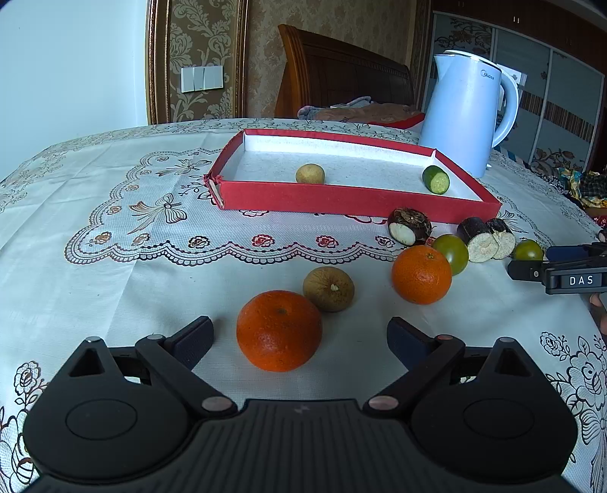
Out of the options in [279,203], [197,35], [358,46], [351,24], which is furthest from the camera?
[358,46]

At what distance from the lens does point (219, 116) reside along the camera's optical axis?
968mm

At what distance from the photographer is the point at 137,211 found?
0.256 metres

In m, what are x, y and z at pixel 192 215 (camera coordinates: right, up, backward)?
(-0.101, 0.035, -0.252)

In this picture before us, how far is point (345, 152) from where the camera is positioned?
16.36 inches

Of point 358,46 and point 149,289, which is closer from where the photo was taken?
point 149,289

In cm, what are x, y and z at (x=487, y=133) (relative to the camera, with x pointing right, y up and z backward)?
(35.1, 22.3, -41.4)

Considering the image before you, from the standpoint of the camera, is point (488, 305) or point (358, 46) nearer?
point (488, 305)

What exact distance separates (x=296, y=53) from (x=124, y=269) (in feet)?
4.052

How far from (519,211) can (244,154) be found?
44.0cm

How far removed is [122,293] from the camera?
0.167 metres

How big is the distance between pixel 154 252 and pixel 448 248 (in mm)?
232

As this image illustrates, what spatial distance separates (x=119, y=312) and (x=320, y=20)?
1.643 metres

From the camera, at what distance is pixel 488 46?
2.186 meters

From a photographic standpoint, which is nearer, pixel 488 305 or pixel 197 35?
pixel 488 305

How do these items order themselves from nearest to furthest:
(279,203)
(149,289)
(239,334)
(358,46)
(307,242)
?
(239,334)
(149,289)
(307,242)
(279,203)
(358,46)

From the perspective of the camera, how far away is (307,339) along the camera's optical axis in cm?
13.2

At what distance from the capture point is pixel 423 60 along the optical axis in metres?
2.484

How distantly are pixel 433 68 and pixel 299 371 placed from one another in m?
3.971

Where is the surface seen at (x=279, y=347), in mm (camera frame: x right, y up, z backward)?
(-10, -44, -125)

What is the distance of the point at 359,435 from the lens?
49 mm

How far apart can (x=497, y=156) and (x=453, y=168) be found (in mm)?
518

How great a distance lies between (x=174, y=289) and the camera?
17.7 cm
